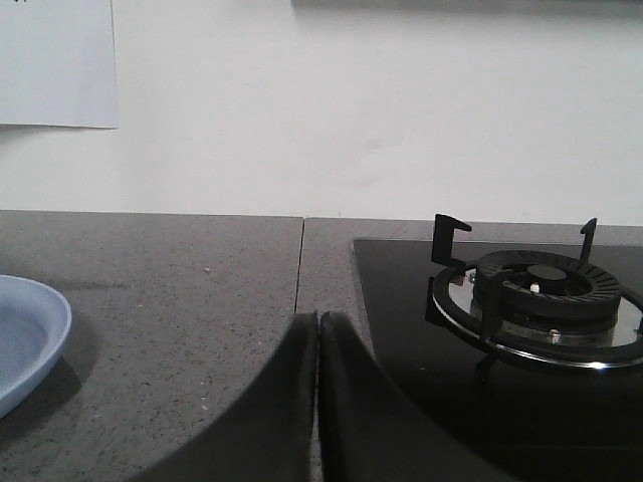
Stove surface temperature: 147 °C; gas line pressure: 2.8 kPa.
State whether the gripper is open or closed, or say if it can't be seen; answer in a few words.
Gripper not clearly visible
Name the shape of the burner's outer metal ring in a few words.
Round, like a circle
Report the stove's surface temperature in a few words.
147 °C
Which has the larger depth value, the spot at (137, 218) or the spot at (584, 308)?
The spot at (137, 218).
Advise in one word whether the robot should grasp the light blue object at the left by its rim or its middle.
Rim
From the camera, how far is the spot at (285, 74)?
Roughly 25.0 inches.
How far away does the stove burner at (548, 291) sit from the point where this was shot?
Roughly 16.5 inches.
